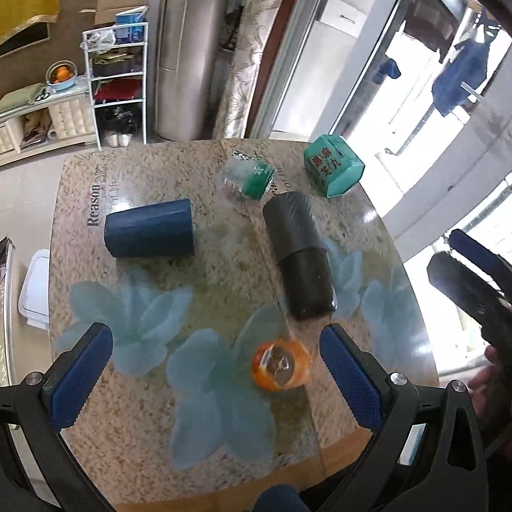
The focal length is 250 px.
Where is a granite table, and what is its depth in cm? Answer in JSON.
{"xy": [143, 309], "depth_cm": 31.3}
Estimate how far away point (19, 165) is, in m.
1.264
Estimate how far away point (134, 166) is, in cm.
42.3
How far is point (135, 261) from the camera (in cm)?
34.1
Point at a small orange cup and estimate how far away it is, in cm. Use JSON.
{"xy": [281, 364], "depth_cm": 26.6}
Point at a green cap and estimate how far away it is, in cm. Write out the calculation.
Pixel: (249, 174)
Opposite edges: (225, 164), (270, 186)
Apparent size = sqrt((270 - 225)^2 + (186 - 164)^2) = 50 px
True size ≈ 8.0 cm
Distance = focal length * true size / apparent size = 250 * 8.0 / 50 = 40.0 cm
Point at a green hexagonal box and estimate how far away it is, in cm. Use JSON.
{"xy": [333, 171], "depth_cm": 40.8}
